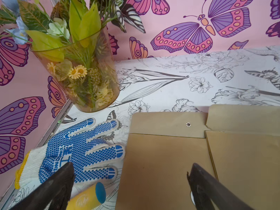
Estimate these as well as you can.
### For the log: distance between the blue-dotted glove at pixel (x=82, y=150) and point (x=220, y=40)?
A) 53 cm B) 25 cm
A

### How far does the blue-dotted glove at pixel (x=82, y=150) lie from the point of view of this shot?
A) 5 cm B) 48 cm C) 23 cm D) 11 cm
C

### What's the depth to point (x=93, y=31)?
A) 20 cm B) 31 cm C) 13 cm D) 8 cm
A

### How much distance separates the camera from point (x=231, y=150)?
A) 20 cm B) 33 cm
A

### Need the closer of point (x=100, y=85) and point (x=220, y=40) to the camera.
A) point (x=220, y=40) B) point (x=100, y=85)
B

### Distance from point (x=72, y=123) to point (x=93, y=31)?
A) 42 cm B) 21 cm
B

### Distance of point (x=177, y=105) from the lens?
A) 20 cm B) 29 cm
B

